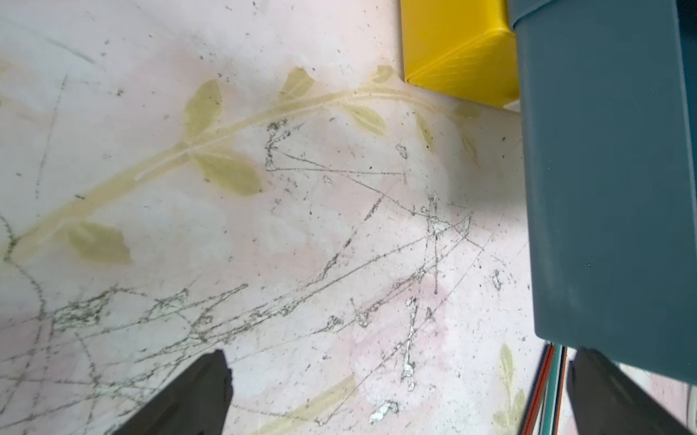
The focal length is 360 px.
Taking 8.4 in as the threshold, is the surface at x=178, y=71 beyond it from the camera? no
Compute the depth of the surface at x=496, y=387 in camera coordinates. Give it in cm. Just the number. 24.0
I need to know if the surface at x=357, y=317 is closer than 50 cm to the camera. yes
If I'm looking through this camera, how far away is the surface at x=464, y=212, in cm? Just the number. 23.6
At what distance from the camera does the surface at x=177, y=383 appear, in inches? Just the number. 3.6
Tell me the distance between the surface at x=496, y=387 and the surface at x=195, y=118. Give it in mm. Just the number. 230
